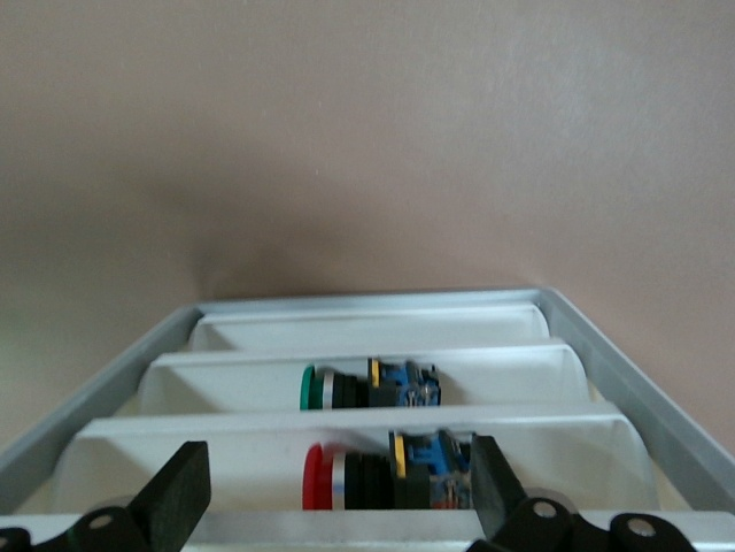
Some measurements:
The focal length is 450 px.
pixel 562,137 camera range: 29.7 centimeters.
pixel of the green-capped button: 368,388
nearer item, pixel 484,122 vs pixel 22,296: Pixel 484,122.
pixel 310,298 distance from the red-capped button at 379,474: 18.0 centimeters.
